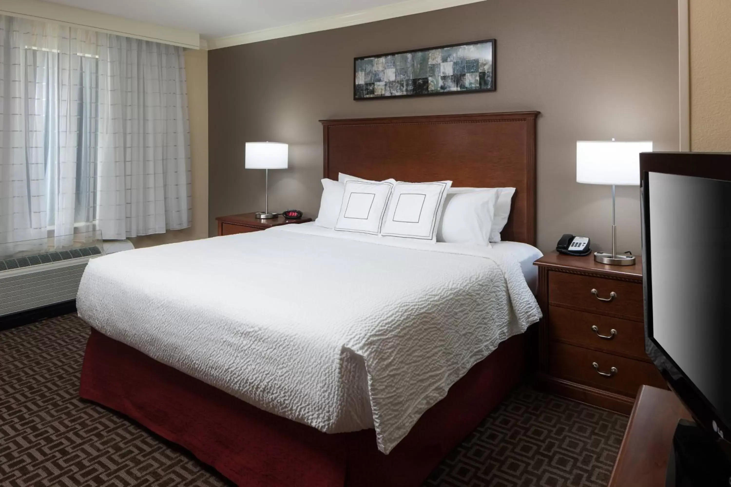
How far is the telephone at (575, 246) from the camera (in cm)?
289.5
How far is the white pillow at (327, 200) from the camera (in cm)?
373.4
